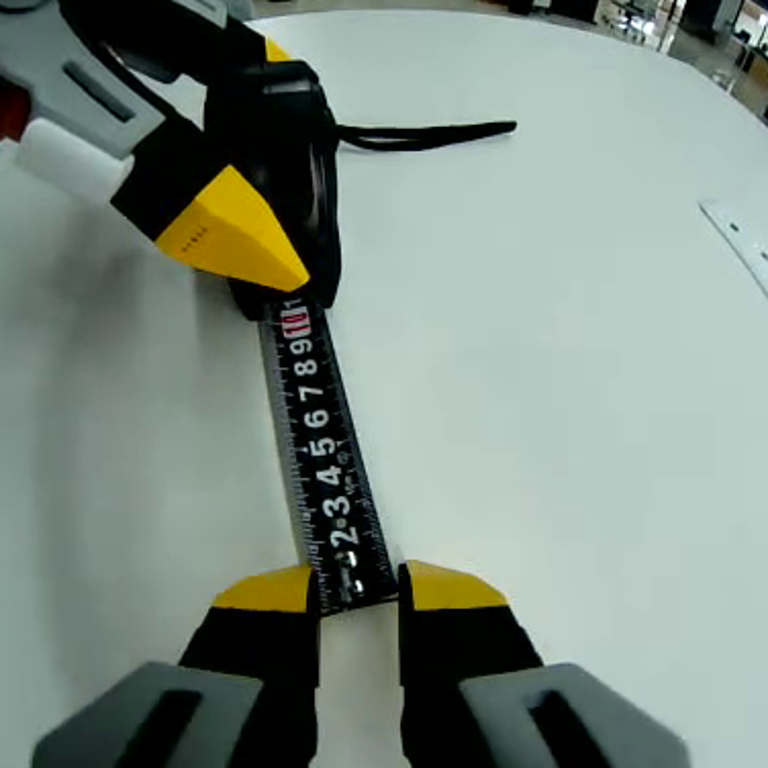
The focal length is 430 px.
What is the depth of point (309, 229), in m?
0.135
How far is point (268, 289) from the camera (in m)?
0.156
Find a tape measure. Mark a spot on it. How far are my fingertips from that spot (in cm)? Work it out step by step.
Where the fingertips would meet: at (374, 561), depth ≈ 12.5 cm
Tape measure: at (336, 511), depth ≈ 12.2 cm
Forward = object depth − fingertip depth = 12.2 − 12.5 = -0.3 cm
Right of the fingertips ≈ -1.2 cm
Down from the fingertips ≈ -1.8 cm
Total distance = √(forward² + right² + down²) = √((-0.3)² + (-1.2)² + (-1.8)²) = 2.2 cm
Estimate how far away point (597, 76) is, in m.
0.355
